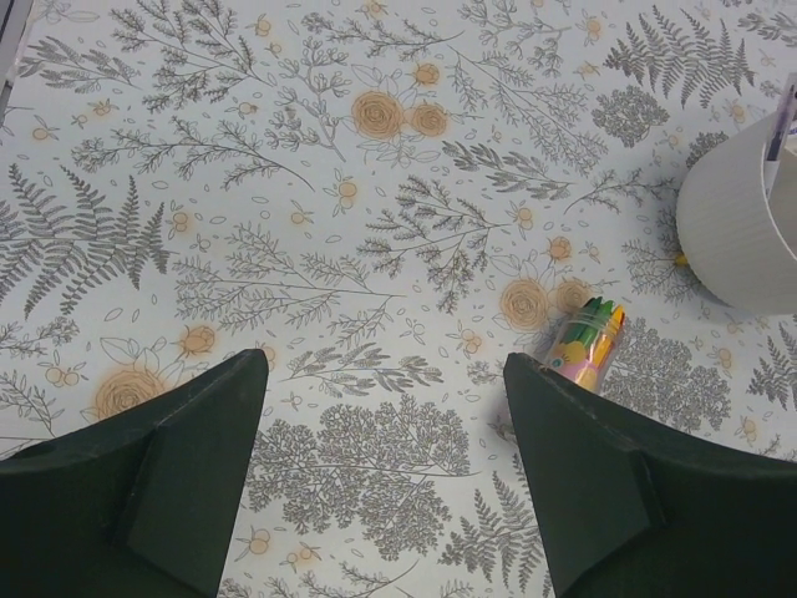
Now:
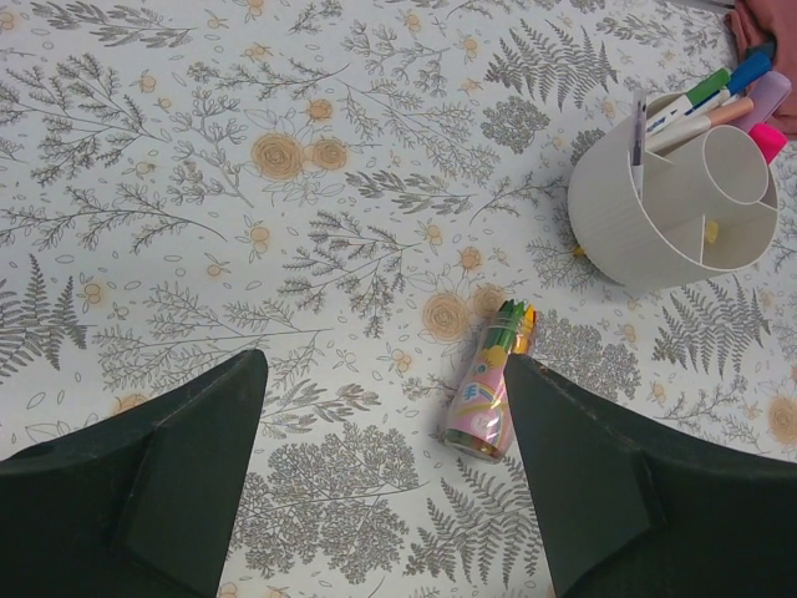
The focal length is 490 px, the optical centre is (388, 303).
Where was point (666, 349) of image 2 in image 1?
[765, 383]
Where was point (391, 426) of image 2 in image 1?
[450, 407]
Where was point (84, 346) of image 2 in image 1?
[164, 271]
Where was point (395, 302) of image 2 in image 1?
[474, 280]
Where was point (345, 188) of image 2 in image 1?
[440, 157]
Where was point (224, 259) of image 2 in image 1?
[309, 209]
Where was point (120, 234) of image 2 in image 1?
[214, 169]
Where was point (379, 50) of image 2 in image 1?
[496, 21]
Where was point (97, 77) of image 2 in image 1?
[217, 16]
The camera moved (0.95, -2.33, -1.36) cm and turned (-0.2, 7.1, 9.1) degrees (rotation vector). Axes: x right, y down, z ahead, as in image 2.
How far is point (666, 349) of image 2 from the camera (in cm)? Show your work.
Match in image 1: (765, 383)
Lens distortion: small
Without the rotation = (765, 383) rotated by (0.2, -7.1, -9.1) degrees = (683, 324)
Shift in y = 324 - 349 = -25 px
Pixels from centre = 324 - 303 = 21 px
Depth = (focal length * move down - pixels from centre * move ahead) / shift = (490 * (-2.33) - 21 * (-1.36)) / (-25) = (-1141.7 - (-28.56)) / (-25) = -1113.14 / (-25) = 44.5 cm
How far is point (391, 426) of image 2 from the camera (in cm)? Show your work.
Match in image 1: (450, 407)
Lens distortion: small
Without the rotation = (450, 407) rotated by (0.2, -7.1, -9.1) degrees = (405, 398)
Shift in y = 398 - 426 = -28 px
Pixels from centre = 398 - 303 = 95 px
Depth = (focal length * move down - pixels from centre * move ahead) / shift = (490 * (-2.33) - 95 * (-1.36)) / (-28) = (-1141.7 - (-129.2)) / (-28) = -1012.5 / (-28) = 36.2 cm
